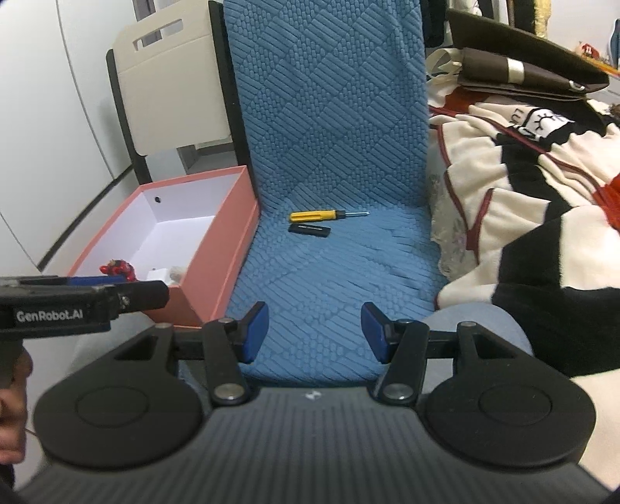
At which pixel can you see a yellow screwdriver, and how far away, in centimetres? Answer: (324, 214), 57.6 centimetres
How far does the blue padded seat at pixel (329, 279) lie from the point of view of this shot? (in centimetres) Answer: 50.4 centimetres
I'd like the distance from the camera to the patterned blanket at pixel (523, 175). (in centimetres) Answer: 29.6 centimetres
